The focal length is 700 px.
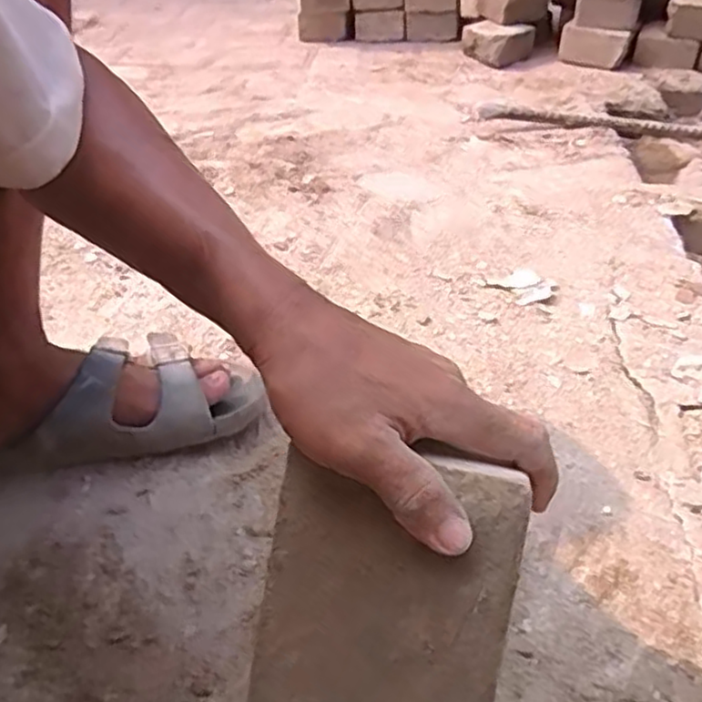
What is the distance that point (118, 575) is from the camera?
475mm

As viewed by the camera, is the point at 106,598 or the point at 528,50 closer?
the point at 106,598

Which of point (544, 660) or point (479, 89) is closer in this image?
point (544, 660)

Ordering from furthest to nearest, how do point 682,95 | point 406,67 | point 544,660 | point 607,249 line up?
point 406,67
point 682,95
point 607,249
point 544,660

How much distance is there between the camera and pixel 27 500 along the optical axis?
20.65 inches

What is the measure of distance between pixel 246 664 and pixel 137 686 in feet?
0.219

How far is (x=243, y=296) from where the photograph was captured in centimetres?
30.3

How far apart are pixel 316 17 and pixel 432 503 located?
4.426 feet

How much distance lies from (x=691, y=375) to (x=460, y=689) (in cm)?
41.0

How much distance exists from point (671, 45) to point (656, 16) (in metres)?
0.056

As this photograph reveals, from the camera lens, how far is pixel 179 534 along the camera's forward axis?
50.3 cm

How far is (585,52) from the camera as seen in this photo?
1295 mm

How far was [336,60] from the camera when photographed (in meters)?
1.351

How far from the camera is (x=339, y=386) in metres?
0.280

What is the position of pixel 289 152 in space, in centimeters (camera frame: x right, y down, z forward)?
(-9.4, -29.9, 104.0)

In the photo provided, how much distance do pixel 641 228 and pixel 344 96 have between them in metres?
0.610

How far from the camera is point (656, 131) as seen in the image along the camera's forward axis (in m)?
1.126

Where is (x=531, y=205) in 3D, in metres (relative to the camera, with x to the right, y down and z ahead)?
(0.221, -0.180, 0.869)

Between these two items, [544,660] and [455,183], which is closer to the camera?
[544,660]

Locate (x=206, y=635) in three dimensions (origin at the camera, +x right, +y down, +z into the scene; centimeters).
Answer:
(-9.4, 18.3, 44.8)

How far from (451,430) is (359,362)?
48mm

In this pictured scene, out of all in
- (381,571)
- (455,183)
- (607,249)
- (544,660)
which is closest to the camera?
(381,571)

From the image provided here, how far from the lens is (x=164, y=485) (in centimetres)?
53.3
